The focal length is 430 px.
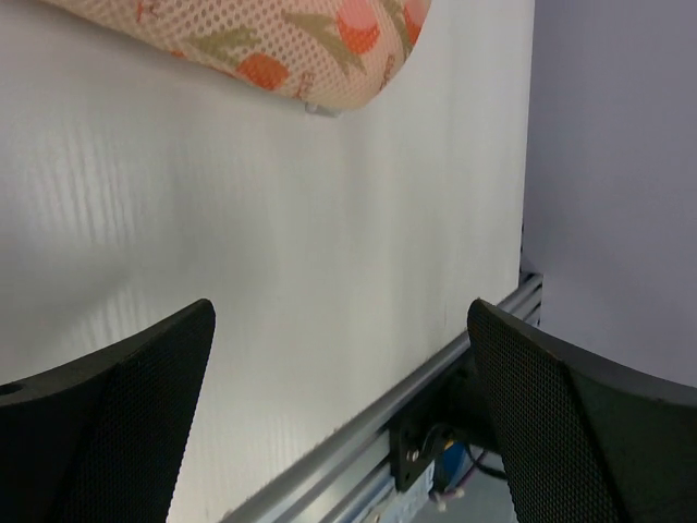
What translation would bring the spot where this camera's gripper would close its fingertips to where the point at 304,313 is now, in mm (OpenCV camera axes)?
(-22, 9, 91)

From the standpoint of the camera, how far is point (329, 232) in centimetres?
24.8

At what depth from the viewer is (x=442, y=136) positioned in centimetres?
34.0

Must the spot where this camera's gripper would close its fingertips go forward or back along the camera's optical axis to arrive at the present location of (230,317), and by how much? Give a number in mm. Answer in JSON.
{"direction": "forward", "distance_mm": 51}

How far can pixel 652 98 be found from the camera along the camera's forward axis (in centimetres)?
49.8

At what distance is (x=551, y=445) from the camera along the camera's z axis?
9.4cm

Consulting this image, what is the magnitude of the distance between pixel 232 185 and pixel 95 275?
6.8 centimetres

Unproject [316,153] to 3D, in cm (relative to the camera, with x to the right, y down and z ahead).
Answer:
(-1.8, -6.0, 23.2)

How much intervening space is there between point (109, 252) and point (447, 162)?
0.891ft

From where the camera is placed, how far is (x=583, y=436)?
0.267ft

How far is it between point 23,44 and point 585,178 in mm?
602

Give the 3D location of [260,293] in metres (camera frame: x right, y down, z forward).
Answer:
(-0.044, 0.015, 0.213)

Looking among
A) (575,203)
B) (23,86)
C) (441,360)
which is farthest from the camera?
(575,203)

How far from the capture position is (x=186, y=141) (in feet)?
0.567

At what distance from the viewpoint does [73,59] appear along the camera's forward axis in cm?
13.8

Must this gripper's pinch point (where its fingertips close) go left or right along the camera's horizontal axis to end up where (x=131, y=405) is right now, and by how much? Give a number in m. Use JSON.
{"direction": "left", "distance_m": 0.045}

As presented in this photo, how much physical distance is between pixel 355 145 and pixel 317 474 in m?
0.205

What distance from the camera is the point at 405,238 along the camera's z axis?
31.6 cm

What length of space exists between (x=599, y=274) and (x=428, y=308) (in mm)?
359

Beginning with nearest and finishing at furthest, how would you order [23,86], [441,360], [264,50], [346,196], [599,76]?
[23,86], [264,50], [346,196], [441,360], [599,76]

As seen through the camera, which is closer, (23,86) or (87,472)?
(87,472)

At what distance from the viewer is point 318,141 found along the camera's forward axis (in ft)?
0.761

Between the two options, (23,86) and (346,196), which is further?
(346,196)

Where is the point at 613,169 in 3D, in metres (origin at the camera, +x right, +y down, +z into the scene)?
(0.337, -0.121, 0.541)

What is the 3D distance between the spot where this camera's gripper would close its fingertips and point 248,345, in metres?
0.080

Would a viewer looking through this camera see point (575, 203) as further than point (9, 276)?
Yes
